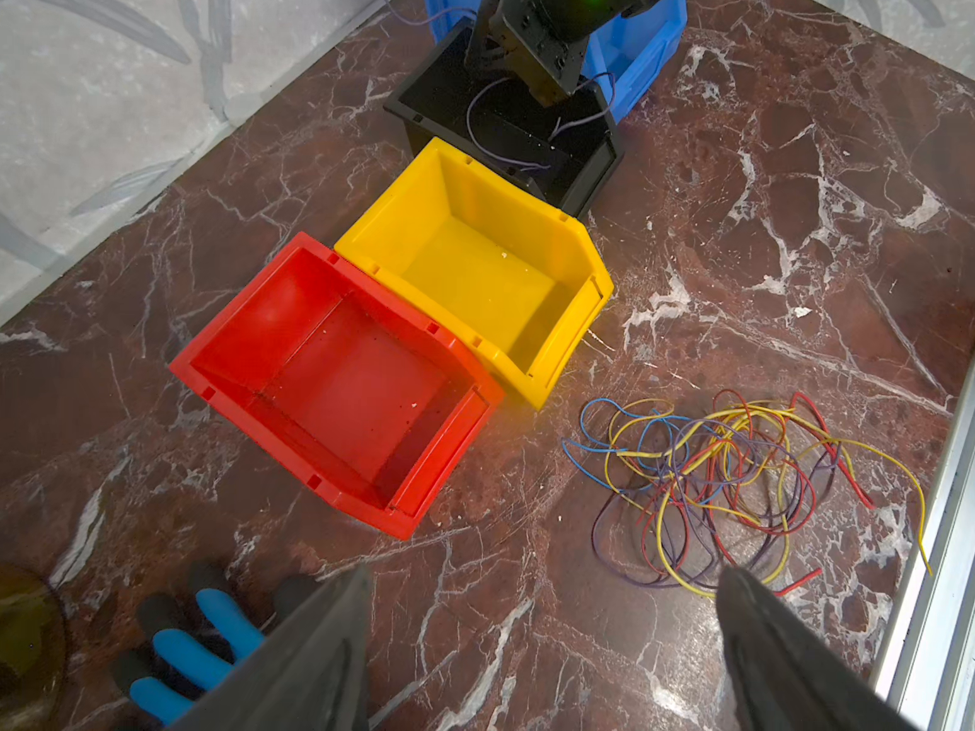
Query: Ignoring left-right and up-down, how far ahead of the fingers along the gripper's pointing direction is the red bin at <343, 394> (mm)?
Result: 233 millimeters
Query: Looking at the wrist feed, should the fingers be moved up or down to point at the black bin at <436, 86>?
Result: up
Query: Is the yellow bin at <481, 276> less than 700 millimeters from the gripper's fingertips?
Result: yes
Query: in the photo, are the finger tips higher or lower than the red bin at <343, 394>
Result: lower
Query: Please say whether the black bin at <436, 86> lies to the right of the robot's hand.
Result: no
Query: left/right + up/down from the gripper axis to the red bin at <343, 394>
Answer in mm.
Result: left 161 millimeters and down 99 millimeters
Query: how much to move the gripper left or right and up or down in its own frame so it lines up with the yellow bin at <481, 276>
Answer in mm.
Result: left 54 millimeters and down 31 millimeters
